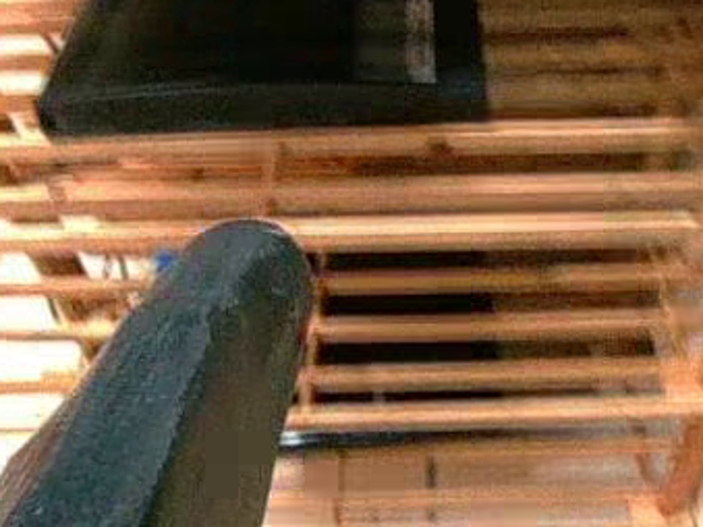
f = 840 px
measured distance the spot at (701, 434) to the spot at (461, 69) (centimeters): 34
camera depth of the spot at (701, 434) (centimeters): 62
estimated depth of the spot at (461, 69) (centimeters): 48
